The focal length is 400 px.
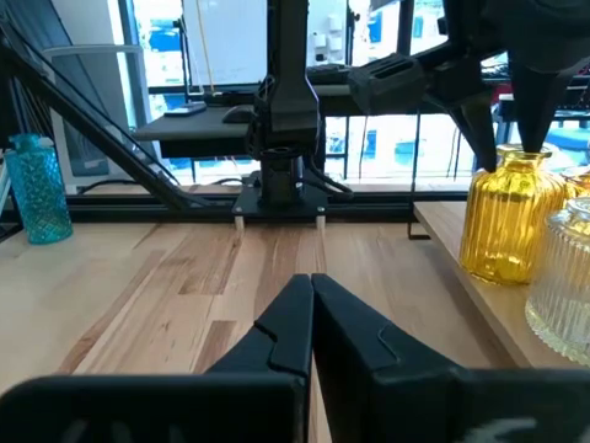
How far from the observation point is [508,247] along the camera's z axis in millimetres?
294

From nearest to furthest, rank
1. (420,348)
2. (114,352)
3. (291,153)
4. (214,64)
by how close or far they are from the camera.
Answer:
(420,348) → (114,352) → (291,153) → (214,64)

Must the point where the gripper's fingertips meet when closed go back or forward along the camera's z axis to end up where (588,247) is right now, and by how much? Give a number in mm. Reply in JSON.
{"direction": "forward", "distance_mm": 104}

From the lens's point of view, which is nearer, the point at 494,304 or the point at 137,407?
the point at 137,407

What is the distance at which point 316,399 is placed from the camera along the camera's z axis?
10.25 inches

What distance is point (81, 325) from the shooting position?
333 mm

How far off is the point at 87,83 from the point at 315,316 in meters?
2.811

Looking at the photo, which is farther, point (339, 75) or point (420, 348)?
point (339, 75)

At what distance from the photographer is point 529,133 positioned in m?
0.278

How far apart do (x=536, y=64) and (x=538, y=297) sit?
140 millimetres

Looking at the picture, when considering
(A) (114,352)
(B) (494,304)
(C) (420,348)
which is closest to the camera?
(C) (420,348)

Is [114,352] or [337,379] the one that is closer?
[337,379]

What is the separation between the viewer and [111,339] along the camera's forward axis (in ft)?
1.037

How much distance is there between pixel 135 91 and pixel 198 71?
450mm

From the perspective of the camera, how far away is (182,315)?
1.137 ft

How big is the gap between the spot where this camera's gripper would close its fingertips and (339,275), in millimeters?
307

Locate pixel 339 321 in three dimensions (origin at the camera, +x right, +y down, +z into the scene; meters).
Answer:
(0.008, 0.019, 0.075)

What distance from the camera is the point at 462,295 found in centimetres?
37.2

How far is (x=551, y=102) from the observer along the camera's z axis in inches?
10.15

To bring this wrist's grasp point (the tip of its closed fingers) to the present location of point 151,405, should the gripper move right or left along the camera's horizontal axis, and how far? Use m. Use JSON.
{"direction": "left", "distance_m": 0.018}

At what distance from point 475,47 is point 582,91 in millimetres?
2167

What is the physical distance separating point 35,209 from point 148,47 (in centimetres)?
272.0

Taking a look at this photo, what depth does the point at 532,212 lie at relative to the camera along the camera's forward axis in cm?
27.7

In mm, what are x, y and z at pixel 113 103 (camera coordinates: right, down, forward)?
(-1180, -763, 2518)

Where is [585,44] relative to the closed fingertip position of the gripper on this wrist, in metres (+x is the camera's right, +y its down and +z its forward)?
(0.143, -0.108, 0.099)

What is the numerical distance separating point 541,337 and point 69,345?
33.7 cm

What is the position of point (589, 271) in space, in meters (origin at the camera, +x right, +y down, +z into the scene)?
(0.154, 0.026, 0.214)
